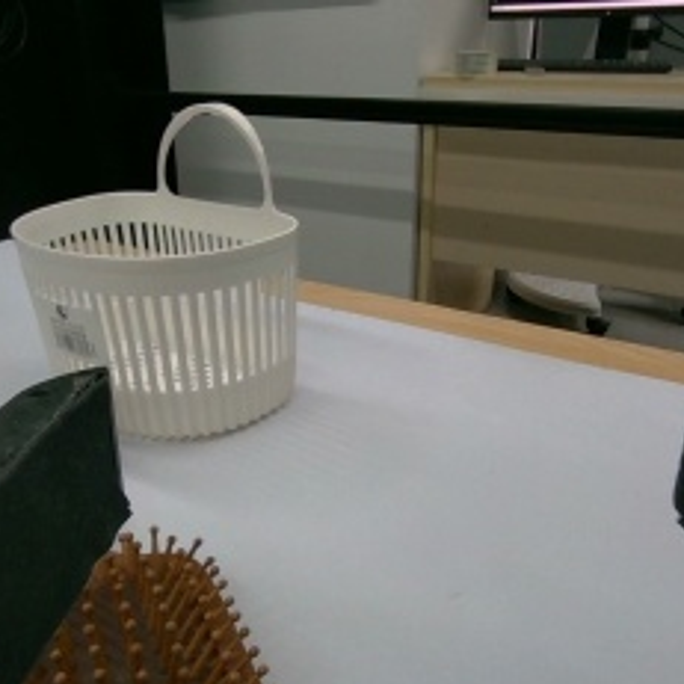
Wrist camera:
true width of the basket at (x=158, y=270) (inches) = 5.6
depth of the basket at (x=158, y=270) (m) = 0.285
